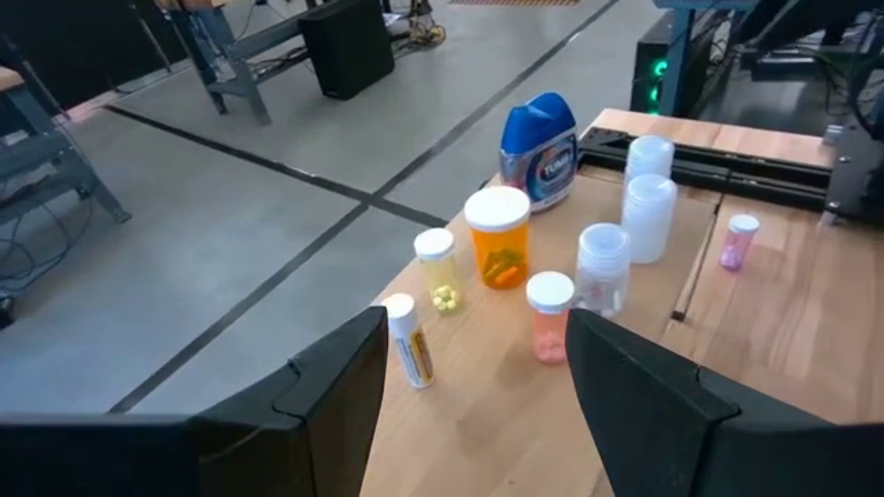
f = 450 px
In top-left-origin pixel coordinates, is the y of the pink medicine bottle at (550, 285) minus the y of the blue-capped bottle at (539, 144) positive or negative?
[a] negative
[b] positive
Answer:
b
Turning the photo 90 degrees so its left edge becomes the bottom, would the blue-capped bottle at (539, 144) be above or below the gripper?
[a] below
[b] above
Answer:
b
